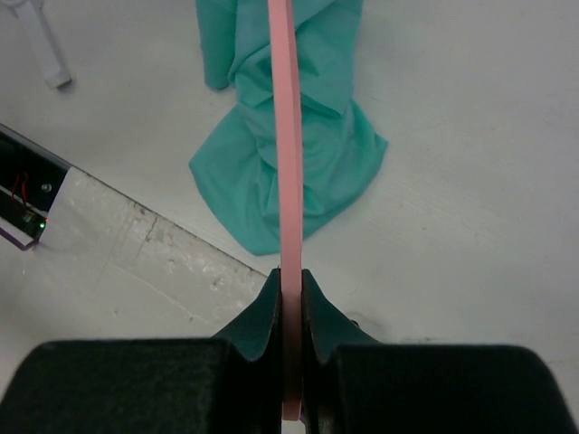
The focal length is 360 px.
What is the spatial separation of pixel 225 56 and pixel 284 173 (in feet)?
1.388

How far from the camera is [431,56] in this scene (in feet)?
1.500

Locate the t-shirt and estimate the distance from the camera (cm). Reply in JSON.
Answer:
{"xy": [235, 172], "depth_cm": 48.1}

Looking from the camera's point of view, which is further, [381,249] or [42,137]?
[42,137]

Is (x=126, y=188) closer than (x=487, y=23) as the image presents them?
No

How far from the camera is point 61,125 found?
0.549 metres

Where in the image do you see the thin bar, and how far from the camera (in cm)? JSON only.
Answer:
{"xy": [287, 136], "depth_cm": 11.9}

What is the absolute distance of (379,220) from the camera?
44.8 centimetres

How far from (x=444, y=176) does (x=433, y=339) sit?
0.198 metres

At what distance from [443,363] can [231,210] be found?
456 mm

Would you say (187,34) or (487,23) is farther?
(187,34)

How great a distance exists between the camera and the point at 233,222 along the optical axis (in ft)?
1.560

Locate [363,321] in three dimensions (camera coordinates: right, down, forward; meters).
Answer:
(0.082, 0.122, 0.439)

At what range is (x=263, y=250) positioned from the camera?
0.464 m

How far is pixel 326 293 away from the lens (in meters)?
0.451

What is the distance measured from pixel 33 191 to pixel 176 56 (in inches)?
11.71

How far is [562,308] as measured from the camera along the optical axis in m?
0.402

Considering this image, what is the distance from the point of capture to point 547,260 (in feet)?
1.344

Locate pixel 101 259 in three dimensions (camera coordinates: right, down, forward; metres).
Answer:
(-0.280, 0.052, 0.507)
